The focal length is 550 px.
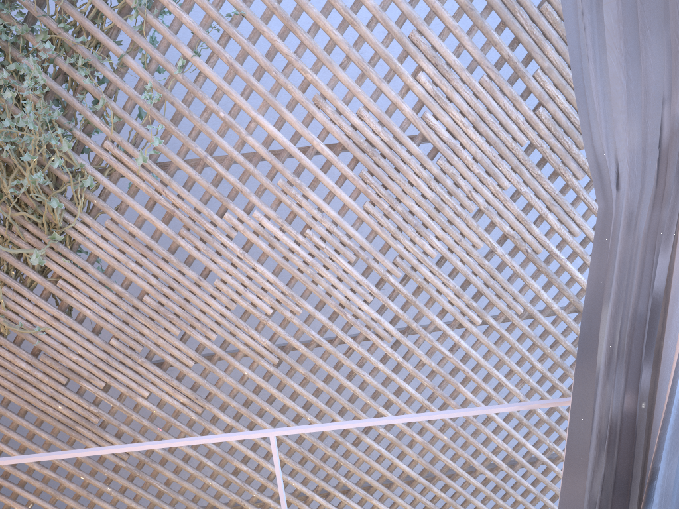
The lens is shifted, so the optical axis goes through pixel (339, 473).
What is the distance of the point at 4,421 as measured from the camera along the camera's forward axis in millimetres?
3918

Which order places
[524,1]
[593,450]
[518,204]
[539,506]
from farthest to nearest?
[539,506] > [518,204] > [524,1] > [593,450]

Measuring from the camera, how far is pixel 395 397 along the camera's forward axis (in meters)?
2.60

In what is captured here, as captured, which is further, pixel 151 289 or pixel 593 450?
pixel 151 289

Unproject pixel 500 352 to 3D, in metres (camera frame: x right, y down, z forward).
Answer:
(0.76, -0.57, 2.57)

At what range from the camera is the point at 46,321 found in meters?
2.28

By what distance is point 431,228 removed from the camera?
7.63 feet

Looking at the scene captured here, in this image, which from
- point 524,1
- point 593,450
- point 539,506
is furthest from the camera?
point 539,506

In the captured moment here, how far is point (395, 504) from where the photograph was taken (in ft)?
9.52

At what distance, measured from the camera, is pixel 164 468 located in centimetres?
261

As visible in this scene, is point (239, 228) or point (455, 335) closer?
point (239, 228)

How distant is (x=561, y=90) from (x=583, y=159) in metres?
0.27

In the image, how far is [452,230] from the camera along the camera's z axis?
2.33 m

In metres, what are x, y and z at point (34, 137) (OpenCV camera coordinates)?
(-1.06, -1.17, 1.89)

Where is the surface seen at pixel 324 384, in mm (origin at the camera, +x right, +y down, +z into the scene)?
(-69, -417, 2537)

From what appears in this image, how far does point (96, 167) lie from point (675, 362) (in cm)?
223

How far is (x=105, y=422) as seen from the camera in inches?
99.9

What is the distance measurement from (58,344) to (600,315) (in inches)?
88.6

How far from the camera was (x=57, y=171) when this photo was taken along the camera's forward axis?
2.08 metres

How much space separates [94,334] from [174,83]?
39.9 inches

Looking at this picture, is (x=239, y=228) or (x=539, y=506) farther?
(x=539, y=506)

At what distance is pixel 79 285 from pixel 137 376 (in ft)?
1.39

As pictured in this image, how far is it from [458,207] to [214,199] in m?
1.74
